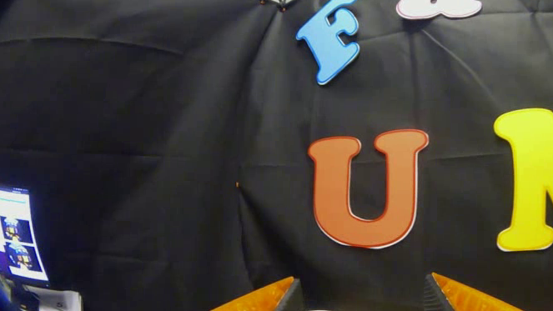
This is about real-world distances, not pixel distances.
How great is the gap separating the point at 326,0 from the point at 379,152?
26.01 inches

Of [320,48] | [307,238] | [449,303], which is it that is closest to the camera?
[449,303]

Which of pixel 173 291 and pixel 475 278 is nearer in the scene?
pixel 475 278

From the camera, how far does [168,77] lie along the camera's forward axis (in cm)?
79.3

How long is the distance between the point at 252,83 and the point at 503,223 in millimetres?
850

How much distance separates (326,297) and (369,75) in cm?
66.8

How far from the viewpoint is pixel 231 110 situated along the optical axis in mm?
874

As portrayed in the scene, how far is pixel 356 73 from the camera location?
0.641 m

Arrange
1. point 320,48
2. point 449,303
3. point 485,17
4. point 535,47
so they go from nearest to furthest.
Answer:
point 449,303, point 535,47, point 485,17, point 320,48

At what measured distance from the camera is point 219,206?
822 mm

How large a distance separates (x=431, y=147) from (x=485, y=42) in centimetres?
30.5

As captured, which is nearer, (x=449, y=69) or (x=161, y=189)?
(x=449, y=69)

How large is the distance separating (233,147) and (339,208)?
0.428m

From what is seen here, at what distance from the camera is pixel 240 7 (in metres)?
0.927

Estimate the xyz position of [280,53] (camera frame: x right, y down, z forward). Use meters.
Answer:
(-0.008, -0.397, 0.876)

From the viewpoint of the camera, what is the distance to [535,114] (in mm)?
306

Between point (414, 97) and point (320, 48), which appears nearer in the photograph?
point (414, 97)

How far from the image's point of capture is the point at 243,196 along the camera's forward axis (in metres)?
0.832

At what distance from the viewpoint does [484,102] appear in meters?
0.391

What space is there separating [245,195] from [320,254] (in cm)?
31.6

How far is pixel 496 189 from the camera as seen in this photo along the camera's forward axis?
0.352 metres

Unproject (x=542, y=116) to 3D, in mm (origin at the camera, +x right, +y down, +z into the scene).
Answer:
(461, -94, 294)

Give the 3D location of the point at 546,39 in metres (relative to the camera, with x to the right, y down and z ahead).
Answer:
(0.514, -0.302, 0.283)
